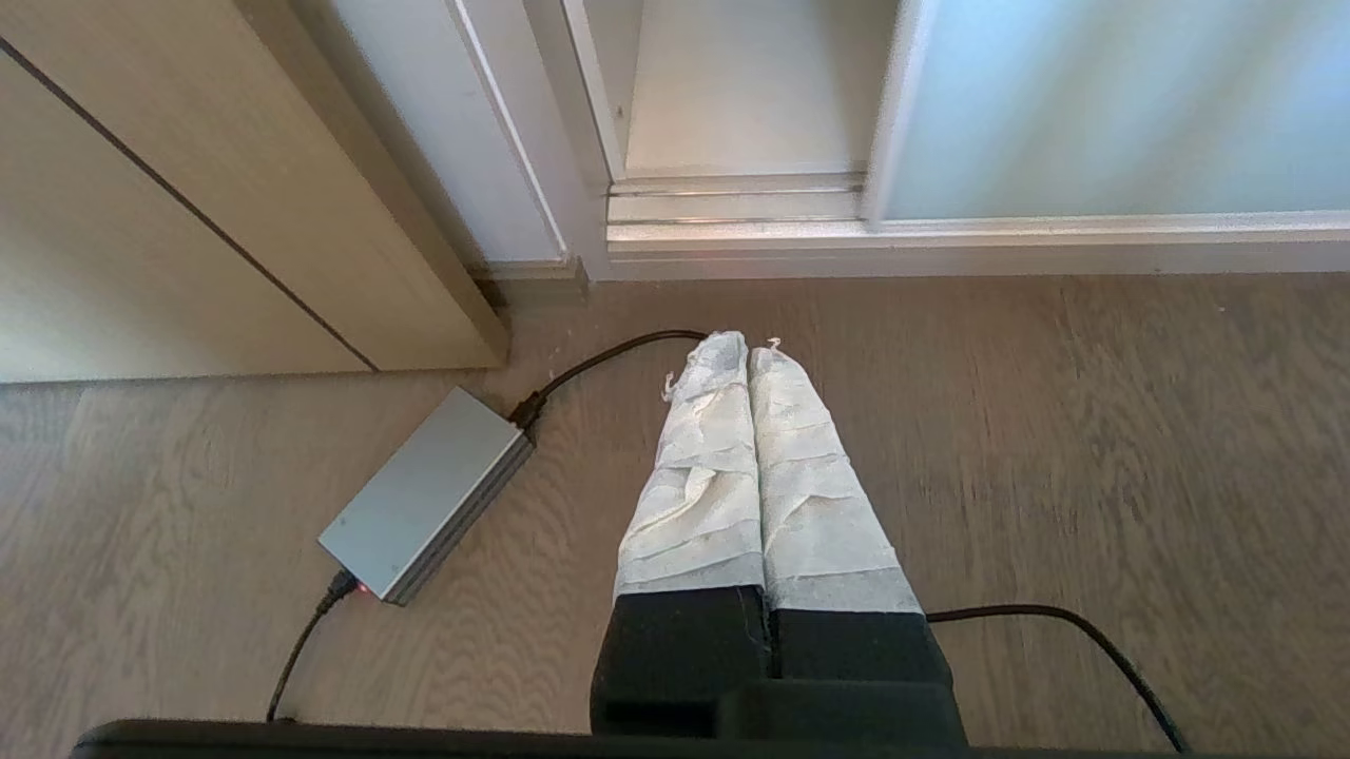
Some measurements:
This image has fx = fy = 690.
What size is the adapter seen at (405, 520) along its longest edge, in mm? The real-world length of the adapter seen at (405, 520) comes to approximately 205 millimeters.
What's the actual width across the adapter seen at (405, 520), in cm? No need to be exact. From the image, the width of the adapter seen at (405, 520) is estimated at 11 centimeters.
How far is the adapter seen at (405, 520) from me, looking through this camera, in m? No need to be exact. From the lens, the adapter seen at (405, 520) is about 0.68 meters away.
